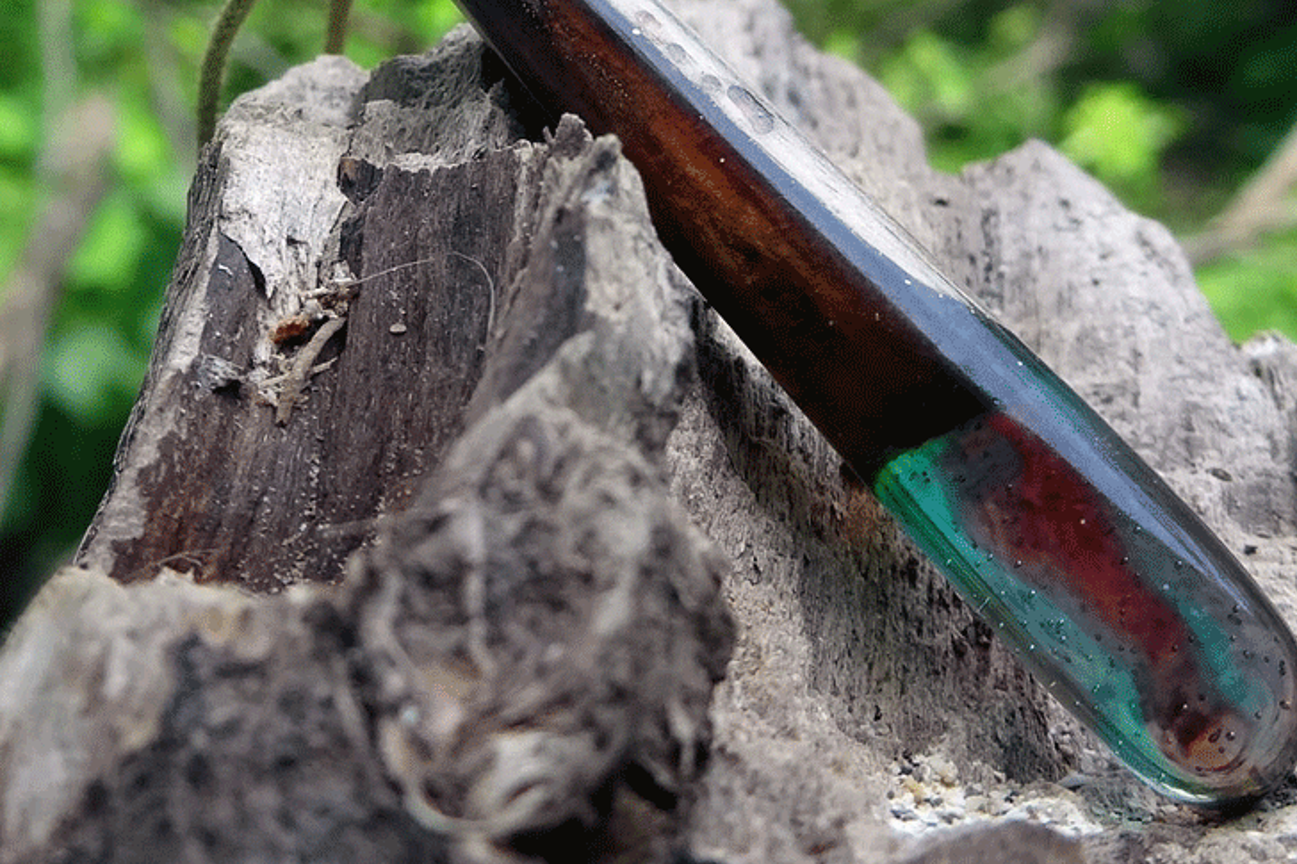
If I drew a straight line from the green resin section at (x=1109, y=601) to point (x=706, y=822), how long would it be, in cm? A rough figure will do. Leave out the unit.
2

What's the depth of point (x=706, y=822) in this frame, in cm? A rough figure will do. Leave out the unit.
9

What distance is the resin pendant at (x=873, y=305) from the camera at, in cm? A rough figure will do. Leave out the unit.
10

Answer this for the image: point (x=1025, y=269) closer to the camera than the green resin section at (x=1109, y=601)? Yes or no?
no

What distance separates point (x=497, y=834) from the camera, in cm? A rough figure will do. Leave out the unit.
8

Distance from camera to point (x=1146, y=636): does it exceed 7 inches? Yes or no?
no

